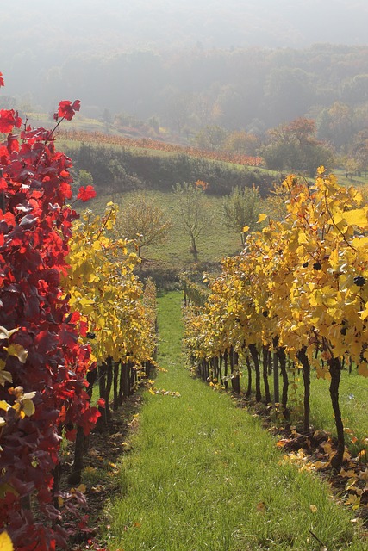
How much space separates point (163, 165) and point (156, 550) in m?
58.1

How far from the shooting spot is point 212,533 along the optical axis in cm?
343

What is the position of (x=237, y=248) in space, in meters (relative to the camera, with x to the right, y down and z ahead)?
(5.14, -2.61, 41.72)

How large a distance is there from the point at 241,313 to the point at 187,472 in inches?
172

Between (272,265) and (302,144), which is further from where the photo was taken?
(302,144)

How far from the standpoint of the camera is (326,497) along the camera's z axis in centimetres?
377

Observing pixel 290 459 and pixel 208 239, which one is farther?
pixel 208 239

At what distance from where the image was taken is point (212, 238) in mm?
45375

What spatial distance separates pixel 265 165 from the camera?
76000 mm

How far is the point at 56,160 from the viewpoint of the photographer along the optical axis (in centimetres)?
241

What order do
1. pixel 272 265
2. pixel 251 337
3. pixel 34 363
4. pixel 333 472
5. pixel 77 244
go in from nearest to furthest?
pixel 34 363
pixel 77 244
pixel 333 472
pixel 272 265
pixel 251 337

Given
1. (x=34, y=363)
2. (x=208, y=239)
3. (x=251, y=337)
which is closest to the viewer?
(x=34, y=363)

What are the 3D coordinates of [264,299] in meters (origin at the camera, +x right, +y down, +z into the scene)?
(1.34, 0.40, 7.27)

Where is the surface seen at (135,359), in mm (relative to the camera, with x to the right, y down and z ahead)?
(-1171, 2038, 10523)

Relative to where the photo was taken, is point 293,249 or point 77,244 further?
point 293,249

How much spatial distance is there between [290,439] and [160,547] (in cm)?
300

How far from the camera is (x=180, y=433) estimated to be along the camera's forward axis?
6453mm

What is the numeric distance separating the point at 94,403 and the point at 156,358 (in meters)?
10.3

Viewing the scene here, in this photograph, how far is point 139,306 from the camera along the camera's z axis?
11164 millimetres

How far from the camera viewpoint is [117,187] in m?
53.2

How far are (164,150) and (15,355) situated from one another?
6488 centimetres

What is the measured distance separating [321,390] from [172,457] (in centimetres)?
668

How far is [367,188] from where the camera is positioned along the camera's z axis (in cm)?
5088
